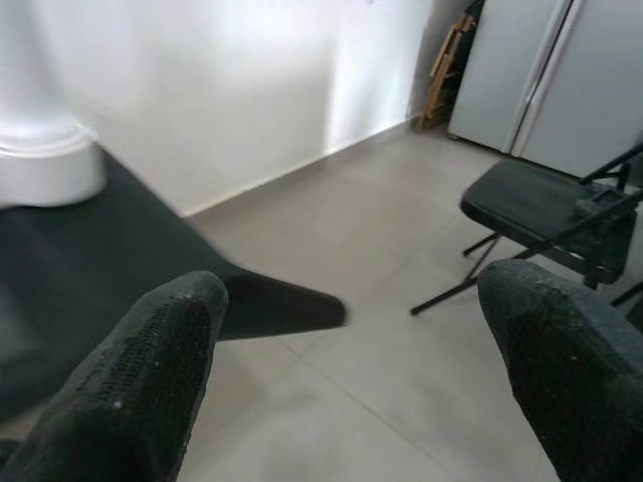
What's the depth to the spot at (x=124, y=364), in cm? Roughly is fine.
6 centimetres
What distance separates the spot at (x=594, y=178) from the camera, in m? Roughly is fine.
1.11 metres
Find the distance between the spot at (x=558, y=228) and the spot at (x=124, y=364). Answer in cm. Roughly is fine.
102 centimetres
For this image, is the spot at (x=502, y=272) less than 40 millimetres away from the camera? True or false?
False
